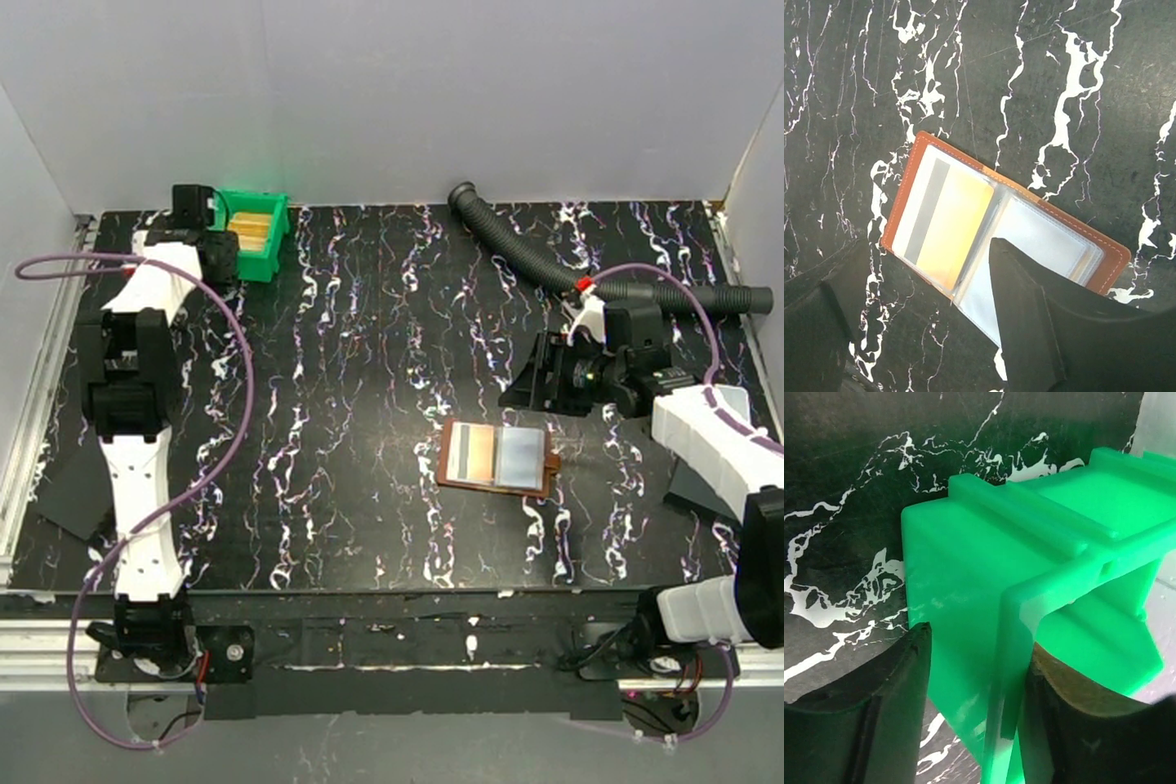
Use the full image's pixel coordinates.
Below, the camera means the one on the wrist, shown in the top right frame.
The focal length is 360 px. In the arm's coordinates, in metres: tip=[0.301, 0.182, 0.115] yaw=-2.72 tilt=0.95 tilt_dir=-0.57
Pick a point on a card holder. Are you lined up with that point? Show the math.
Card holder: pixel (1101, 245)
Where the gripper would land if lowered vertically: (1004, 213)
Offset right in the image ≈ 0.055 m
Offset up in the image ≈ -0.014 m
Image right, in the arm's axes = (cos(yaw), sin(yaw)) = (cos(-2.72), sin(-2.72)) = (-0.912, -0.409)
Image up, in the arm's axes = (-sin(yaw), cos(yaw)) = (0.409, -0.912)
Move = offset right × image right + offset up × image up = 0.055 × (-0.912, -0.409) + (-0.014) × (0.409, -0.912) = (-0.056, -0.010) m
New position = tip + move = (0.301, 0.182) + (-0.056, -0.010) = (0.245, 0.172) m
Distance to move = √((-0.056)² + (-0.010)²) = 0.057 m
Lined up (within 0.02 m)? 0.057 ≥ 0.02, so no
